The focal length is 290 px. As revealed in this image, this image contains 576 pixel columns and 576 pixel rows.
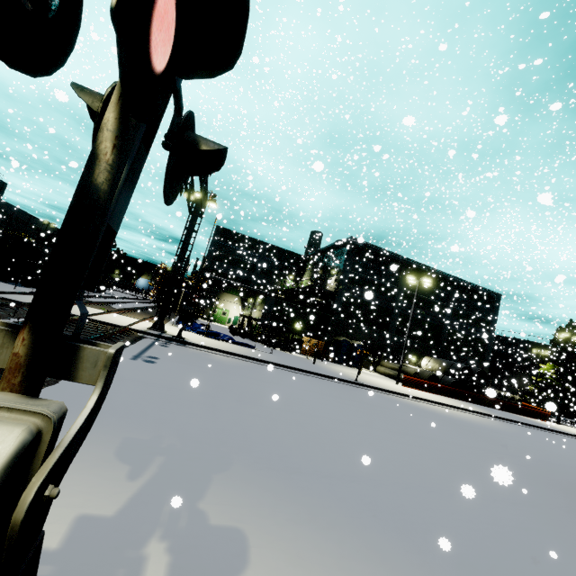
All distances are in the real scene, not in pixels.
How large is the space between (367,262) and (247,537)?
34421mm

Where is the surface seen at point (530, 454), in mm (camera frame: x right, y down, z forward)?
(10981, 7559, 13039)

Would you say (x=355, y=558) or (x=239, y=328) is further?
(x=239, y=328)

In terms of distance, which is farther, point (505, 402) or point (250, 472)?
point (505, 402)

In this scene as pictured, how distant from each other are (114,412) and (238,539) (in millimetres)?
3844

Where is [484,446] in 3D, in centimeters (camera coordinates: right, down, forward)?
(828, 669, 1213)

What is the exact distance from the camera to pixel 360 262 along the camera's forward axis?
35.6m

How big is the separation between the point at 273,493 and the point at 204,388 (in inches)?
209

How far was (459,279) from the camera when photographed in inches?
1561

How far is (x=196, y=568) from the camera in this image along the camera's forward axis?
9.68ft

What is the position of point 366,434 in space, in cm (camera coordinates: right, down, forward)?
(253, 470, 925)

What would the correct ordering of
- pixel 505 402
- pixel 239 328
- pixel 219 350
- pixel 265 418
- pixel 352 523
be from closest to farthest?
pixel 352 523 < pixel 265 418 < pixel 219 350 < pixel 505 402 < pixel 239 328

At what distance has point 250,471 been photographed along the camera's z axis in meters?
5.11

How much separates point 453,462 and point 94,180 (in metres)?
11.2

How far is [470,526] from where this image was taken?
5281 millimetres

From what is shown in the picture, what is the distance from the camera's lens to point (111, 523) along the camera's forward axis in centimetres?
320

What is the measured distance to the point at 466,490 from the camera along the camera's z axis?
3803 mm

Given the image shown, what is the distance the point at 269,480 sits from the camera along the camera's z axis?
4977 mm

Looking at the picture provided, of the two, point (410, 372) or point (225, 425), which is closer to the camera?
point (225, 425)

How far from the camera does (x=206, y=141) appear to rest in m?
2.26

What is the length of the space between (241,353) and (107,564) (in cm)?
1542

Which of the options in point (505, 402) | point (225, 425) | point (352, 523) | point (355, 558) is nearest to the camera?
point (355, 558)

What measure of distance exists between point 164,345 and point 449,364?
30.8 meters
